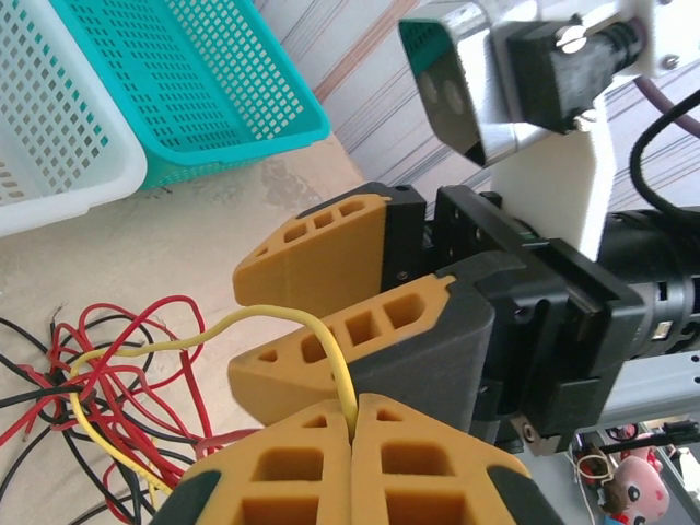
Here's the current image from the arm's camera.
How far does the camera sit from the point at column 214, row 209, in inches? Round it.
Roughly 19 inches from the viewpoint.
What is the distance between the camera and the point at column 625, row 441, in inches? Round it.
It's roughly 33 inches from the lens.
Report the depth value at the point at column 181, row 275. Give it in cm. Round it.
Roughly 42 centimetres from the viewpoint.
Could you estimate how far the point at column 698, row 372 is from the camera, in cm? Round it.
Roughly 37 centimetres.
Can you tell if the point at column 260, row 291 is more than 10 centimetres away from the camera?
Yes.
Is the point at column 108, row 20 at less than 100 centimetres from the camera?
Yes.
